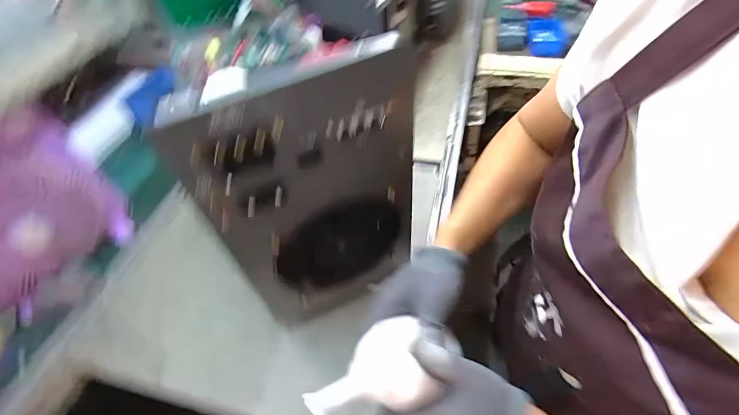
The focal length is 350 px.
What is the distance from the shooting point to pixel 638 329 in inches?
8.26

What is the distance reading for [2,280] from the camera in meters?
0.643

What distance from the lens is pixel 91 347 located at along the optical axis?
60.6 centimetres

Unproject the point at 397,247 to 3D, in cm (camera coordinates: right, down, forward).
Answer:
(4.6, 6.7, 57.8)

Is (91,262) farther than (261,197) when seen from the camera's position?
Yes

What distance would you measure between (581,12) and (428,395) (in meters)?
1.378

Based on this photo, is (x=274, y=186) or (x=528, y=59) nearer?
(x=274, y=186)

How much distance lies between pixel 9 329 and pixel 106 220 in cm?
24.6

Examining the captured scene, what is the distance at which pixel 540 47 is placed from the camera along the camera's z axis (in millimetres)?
1106

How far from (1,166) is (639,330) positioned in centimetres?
86.2

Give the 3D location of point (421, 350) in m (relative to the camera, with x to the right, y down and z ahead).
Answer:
(0.042, 0.115, 0.281)

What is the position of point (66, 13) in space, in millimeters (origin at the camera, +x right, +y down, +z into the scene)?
(-573, -367, 660)

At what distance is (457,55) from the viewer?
141.7 cm

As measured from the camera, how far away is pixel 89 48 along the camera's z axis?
2.456 feet

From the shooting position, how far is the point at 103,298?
0.657m

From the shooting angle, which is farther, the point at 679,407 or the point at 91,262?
the point at 91,262

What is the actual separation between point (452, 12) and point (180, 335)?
4.291 feet

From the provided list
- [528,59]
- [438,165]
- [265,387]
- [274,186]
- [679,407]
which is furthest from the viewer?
[528,59]

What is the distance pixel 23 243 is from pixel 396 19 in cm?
97.6

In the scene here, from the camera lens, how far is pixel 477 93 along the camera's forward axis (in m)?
1.138

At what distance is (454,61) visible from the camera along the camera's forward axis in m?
1.419

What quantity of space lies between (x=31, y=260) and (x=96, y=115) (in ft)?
2.384

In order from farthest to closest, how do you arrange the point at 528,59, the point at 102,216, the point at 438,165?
1. the point at 528,59
2. the point at 438,165
3. the point at 102,216
